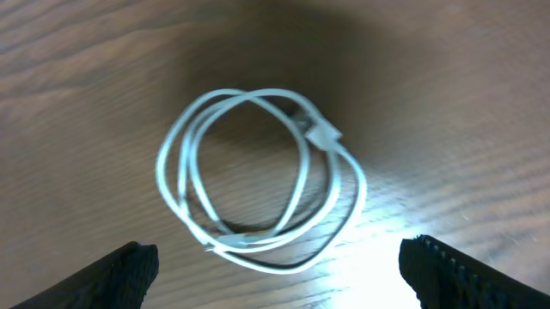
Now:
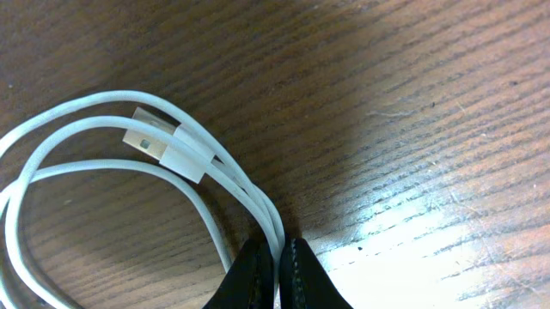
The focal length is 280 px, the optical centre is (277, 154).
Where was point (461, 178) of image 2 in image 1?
[463, 165]
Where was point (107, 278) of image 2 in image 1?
[246, 216]
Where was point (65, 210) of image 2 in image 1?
[231, 171]
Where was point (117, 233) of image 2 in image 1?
[258, 187]
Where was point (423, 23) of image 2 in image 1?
[439, 81]
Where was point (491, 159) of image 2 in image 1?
[480, 155]
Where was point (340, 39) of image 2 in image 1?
[396, 86]
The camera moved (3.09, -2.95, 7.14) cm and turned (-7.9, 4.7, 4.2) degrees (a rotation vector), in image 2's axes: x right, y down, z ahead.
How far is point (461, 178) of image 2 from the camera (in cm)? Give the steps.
Same point in image 1: (463, 165)
Lens distortion: small
Without the rotation = (463, 165) rotated by (7.9, -4.7, -4.2) degrees = (432, 114)
Shift in y = 114 − 178 = -64 px
Pixels from centre = 114 − 154 = -40 px
Depth = (focal length × move down − pixels from centre × move ahead) / shift = (280 × (-2.95) − (-40) × 7.14) / (-64) = (-826 − (-285.6)) / (-64) = -540.4 / (-64) = 8.4 cm
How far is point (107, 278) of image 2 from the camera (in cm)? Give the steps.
Same point in image 1: (246, 216)
Lens distortion: small
Without the rotation = (246, 216) rotated by (7.9, -4.7, -4.2) degrees = (227, 180)
Shift in x = 227 − 107 = 120 px
Pixels from centre = 227 − 277 = -50 px
Depth = (focal length × move right − pixels from centre × move ahead) / shift = (280 × 3.09 − (-50) × 7.14) / 120 = (865.2 − (-357)) / 120 = 1222.2 / 120 = 10.2 cm
